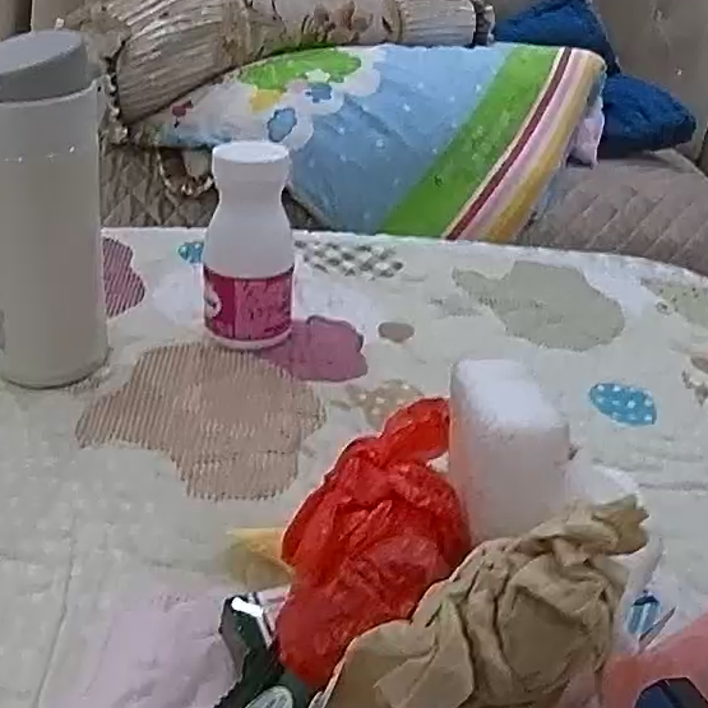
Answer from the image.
If a marble started at the white foam block at pixel (508,436) and rolled straight toward the right edge of the photo, would it cross the photo's centre line? Answer: no
Sorting the white pill bottle at pixel (250,245) and the white flask by pixel x in ascending order, which comes first, the white pill bottle at pixel (250,245) or the white flask? Answer: the white flask
If the photo were rotated 90 degrees clockwise, which would be further left: the white flask or the white foam block at pixel (508,436)? Answer: the white foam block
If you guide a person sharing the camera's view toward the white foam block at pixel (508,436) by clock directions, with 12 straight ahead, is it closer to 3 o'clock or 9 o'clock? Answer: 3 o'clock
Suppose I rotate this shot 90° counterclockwise to make it portrait. Will the white flask sit lower or higher in the frame than the white pill bottle at pixel (250,245)? Answer: lower
Suppose a sound pulse were emitted from the camera. Which would it hit later, the white foam block at pixel (508,436) or the white pill bottle at pixel (250,245)? Answer: the white pill bottle
